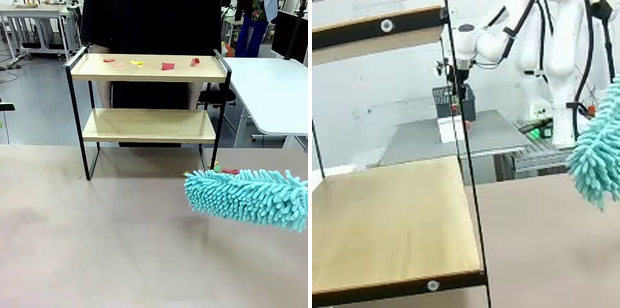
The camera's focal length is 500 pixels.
[request] Tell me how far into the scene the shelf at column 367, row 224 sits, measured from the camera. (in m) A rough figure will do.
[reply] 0.5 metres
[request] How far off is the spot at column 474, row 0 from whoever took this picture? (in m) A rough figure will do.
[reply] 3.4 metres
[request] Which is the more distant of the spot at column 560, row 143 and the spot at column 534, row 107?
[reply] The spot at column 534, row 107
[request] How much greater is the camera distance to the spot at column 501, row 248 than to the spot at column 348, row 297? (in m) A rough figure will do.
[reply] 0.4 metres
